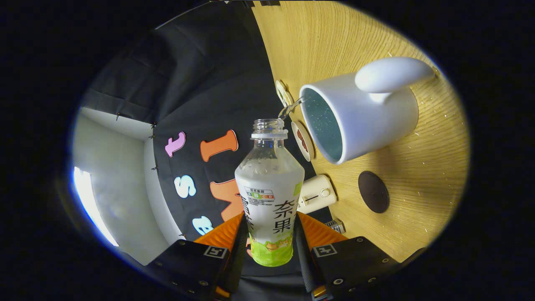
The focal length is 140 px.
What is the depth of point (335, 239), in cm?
8.1
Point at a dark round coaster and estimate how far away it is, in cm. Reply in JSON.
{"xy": [374, 192], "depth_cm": 21.2}
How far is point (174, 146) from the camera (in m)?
1.001
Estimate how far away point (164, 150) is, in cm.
105.0
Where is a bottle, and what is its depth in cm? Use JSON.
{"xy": [270, 172], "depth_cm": 9.5}
